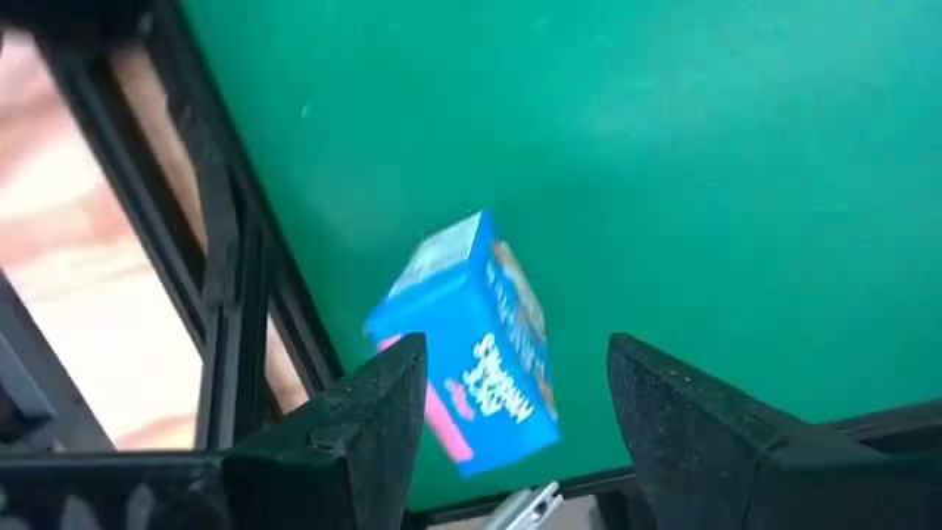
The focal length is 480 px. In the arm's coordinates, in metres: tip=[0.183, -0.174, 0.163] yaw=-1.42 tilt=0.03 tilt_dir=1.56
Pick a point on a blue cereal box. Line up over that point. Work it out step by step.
Blue cereal box: at (459, 299)
Going straight down, the gripper lands at: (504, 201)
Error right in the image ~ -0.017 m
Error up in the image ~ -0.007 m
Image right, in the arm's axes = (cos(yaw), sin(yaw)) = (cos(-1.42), sin(-1.42)) = (0.150, -0.989)
Image up, in the arm's axes = (-sin(yaw), cos(yaw)) = (0.989, 0.150)
Move = error right * image right + error up * image up = -0.017 * (0.150, -0.989) + (-0.007) * (0.989, 0.150) = (-0.009, 0.016) m
Target = tip + move = (0.183, -0.174) + (-0.009, 0.016) = (0.174, -0.158) m
Distance to move = sqrt((-0.009)**2 + 0.016**2) = 0.018 m
Already lined up (within 0.02 m)? 0.018 < 0.02, so yes
